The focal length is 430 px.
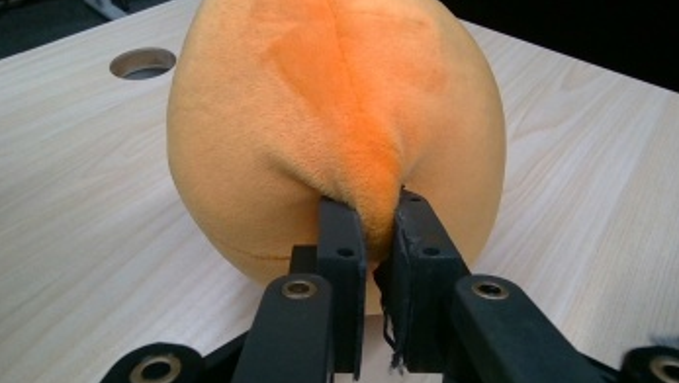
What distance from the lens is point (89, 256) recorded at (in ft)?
0.655

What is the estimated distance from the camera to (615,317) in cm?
19.4

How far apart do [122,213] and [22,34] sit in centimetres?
193.5

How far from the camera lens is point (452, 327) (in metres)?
0.074

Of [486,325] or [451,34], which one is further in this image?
[451,34]

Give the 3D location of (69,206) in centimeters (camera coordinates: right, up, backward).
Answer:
(-14.3, -0.8, -22.2)

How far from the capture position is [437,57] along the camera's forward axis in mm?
107

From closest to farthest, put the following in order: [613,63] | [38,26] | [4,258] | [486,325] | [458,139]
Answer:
[486,325]
[458,139]
[4,258]
[613,63]
[38,26]

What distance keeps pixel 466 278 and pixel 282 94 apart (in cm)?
5.6

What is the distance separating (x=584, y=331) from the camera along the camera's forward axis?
18.8 centimetres

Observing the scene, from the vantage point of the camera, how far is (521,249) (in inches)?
8.66

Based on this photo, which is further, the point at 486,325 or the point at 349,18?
the point at 349,18

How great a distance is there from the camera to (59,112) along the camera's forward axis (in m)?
0.279

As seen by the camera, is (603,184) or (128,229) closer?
(128,229)

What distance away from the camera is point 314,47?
98 mm

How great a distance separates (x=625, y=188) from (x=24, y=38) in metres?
2.055

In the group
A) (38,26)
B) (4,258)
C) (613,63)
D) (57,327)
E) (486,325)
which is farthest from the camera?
(38,26)

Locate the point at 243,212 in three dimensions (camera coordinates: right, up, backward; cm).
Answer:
(-2.3, -0.5, -10.3)

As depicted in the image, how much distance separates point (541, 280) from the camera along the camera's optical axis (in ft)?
0.679

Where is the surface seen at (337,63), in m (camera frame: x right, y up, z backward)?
(0.000, 0.029, -0.099)

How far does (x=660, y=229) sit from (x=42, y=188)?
342 mm

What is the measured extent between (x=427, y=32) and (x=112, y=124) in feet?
0.778

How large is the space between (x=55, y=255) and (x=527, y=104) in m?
0.313
